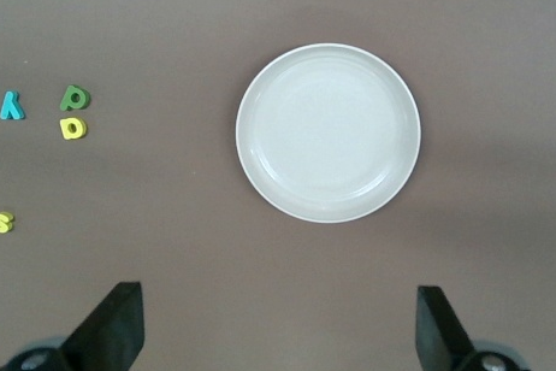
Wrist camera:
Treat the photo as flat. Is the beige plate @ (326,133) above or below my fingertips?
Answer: Above.
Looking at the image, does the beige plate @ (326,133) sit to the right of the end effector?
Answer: Yes.
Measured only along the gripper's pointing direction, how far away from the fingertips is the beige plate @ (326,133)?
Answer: 36.2 cm.
